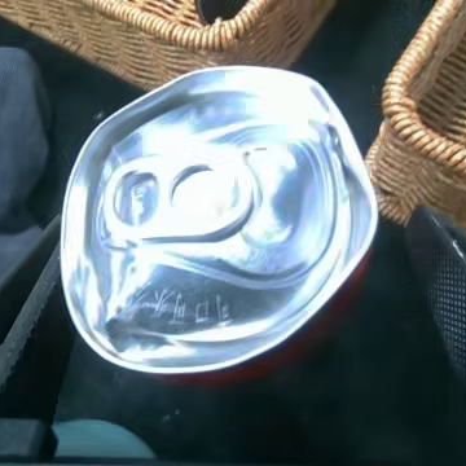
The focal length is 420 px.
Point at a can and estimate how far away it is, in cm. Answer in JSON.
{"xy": [220, 212], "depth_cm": 8.4}
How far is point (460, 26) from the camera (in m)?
0.20
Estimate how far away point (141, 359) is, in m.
0.08
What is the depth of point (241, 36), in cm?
18.7
